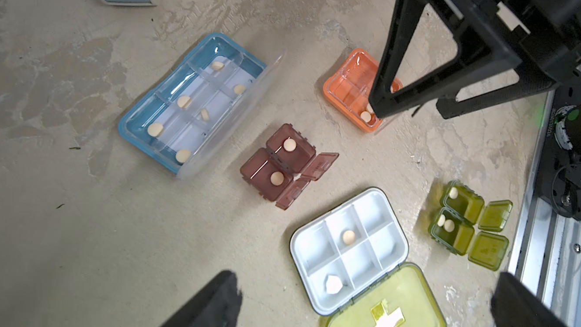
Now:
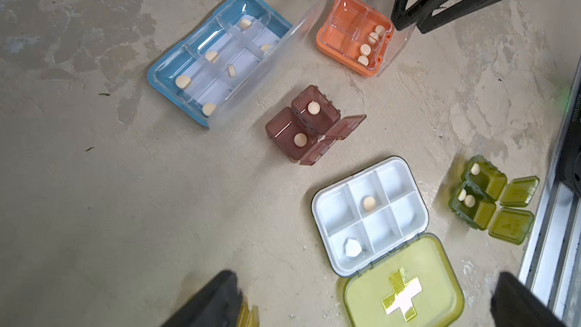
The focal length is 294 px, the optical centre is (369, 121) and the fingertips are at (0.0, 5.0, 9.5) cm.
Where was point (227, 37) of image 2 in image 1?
[199, 80]
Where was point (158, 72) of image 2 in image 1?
[130, 122]
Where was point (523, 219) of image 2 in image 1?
[499, 245]
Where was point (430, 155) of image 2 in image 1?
[409, 182]
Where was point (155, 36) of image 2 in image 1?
[127, 84]
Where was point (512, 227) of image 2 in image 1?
[489, 252]
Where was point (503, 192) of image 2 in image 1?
[481, 215]
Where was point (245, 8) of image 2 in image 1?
[217, 50]
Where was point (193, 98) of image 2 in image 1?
[166, 146]
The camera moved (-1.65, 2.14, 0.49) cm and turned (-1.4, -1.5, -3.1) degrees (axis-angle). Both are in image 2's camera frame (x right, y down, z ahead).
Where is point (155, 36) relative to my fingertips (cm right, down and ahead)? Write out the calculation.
Match in image 1: (127, 84)
Lens distortion: small, but non-square pixels can throw off triangulation
Estimated depth ≈ 24.9 cm
Right of the camera ≈ -18.1 cm
Down from the camera ≈ -6.7 cm
From the fingertips = (right, down, depth) - fingertips = (-18.1, -6.7, 24.9) - (0.0, 5.0, 9.5) = (-18.1, -11.7, 15.4) cm
Between the fingers? no
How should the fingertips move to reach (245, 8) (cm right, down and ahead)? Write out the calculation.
Match in image 1: (217, 50)
Lens distortion: small, but non-square pixels can throw off triangulation
Estimated depth ≈ 27.1 cm
Right of the camera ≈ -11.4 cm
Down from the camera ≈ -9.7 cm
From the fingertips = (right, down, depth) - fingertips = (-11.4, -9.7, 27.1) - (0.0, 5.0, 9.5) = (-11.4, -14.7, 17.6) cm
Between the fingers? no
